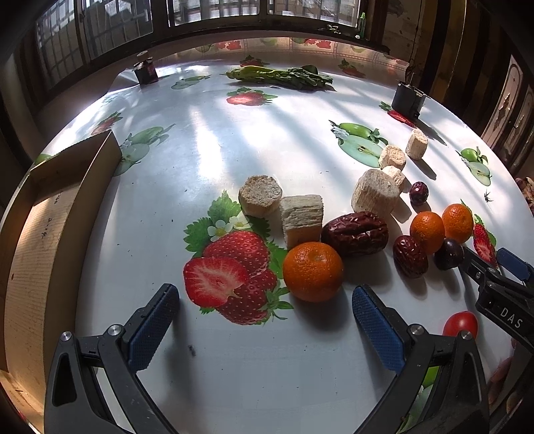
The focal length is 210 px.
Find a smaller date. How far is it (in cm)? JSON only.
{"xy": [409, 256], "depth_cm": 10.8}
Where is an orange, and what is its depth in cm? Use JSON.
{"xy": [312, 270], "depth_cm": 9.4}
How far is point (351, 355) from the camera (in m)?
0.090
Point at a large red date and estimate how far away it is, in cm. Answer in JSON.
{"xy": [355, 233], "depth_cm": 10.9}
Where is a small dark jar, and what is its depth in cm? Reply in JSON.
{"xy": [145, 71], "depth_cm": 35.4}
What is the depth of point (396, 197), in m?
0.119
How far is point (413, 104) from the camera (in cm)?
24.3
